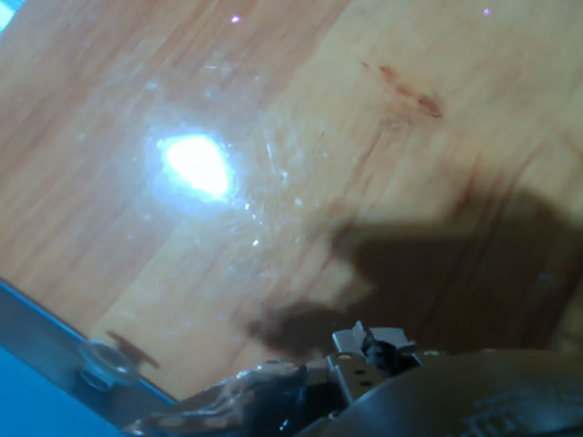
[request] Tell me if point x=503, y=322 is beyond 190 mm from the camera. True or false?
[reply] true
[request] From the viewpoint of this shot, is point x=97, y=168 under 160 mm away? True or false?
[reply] false
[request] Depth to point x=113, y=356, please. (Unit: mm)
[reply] approximately 332 mm
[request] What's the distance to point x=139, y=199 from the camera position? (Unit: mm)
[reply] approximately 357 mm
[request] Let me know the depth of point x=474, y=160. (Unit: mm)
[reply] approximately 370 mm
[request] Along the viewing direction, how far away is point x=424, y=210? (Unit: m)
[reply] approximately 0.37 m
